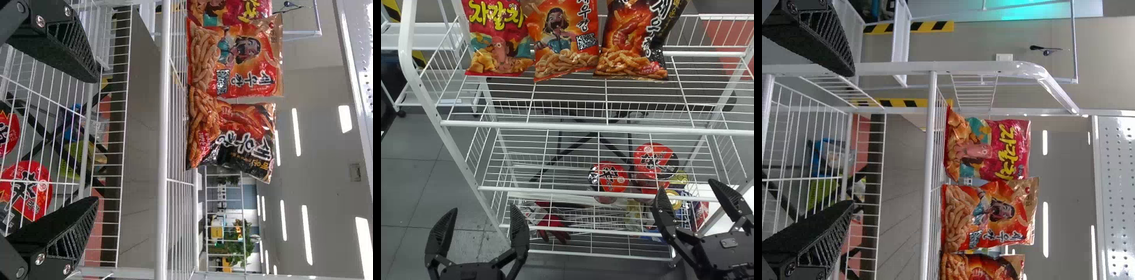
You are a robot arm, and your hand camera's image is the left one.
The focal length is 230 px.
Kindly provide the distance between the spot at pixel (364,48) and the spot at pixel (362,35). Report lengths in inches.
Around 1.4 inches.
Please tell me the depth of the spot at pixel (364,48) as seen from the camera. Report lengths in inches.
Estimated at 20.2 inches.
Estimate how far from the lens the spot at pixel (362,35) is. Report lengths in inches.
Approximately 20.5 inches.
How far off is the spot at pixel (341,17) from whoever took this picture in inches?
That's 21.0 inches.
